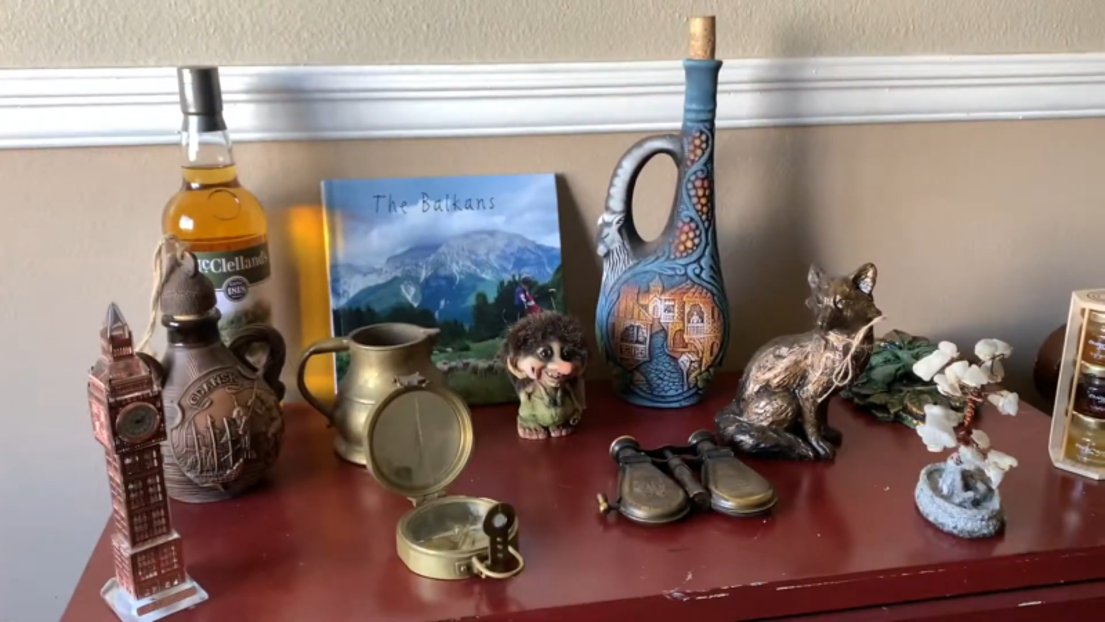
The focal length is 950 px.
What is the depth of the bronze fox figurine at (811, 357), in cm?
83.2
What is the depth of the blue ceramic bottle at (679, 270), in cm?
91.3
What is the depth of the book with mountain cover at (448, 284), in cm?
97.3
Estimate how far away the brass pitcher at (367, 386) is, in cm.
82.8
